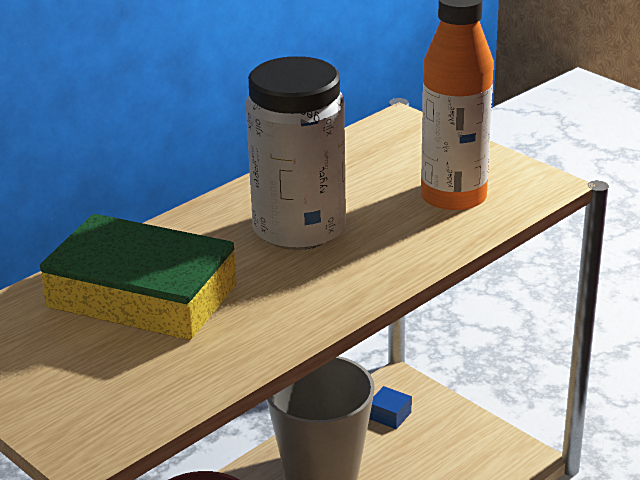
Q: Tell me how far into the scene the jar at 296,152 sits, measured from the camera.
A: 0.895 metres
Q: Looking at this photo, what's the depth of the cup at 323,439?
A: 1.069 metres
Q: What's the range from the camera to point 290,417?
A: 1.062 metres
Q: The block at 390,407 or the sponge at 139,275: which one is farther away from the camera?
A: the block
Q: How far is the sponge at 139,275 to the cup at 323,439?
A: 0.277 metres
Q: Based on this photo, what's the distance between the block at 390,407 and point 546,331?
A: 0.220 metres
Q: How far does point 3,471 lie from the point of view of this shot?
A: 1.170 metres
